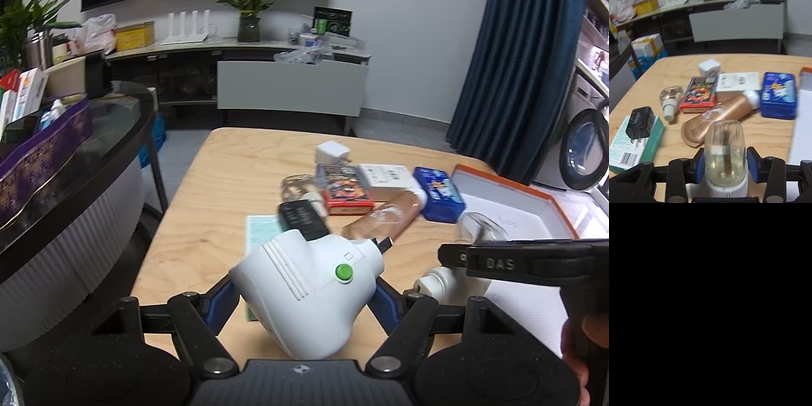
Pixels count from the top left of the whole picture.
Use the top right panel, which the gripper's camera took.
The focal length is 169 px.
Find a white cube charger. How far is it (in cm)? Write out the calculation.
Position in the image: (710, 67)
Edge pixels: (699, 70), (720, 65)
Apparent size = √((720 − 699)² + (70 − 65)²) = 22 px
Physical size ≈ 4.7 cm
Distance from the camera = focal length × physical size / apparent size = 169 × 4.7 / 22 = 36.1 cm
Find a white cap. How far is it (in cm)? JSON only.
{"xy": [751, 99], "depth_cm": 25.7}
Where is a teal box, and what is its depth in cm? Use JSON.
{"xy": [634, 147], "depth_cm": 21.0}
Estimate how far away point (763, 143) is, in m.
0.230
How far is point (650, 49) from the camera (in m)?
1.066
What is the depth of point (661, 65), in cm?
45.4
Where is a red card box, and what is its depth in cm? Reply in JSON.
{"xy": [701, 94], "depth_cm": 29.5}
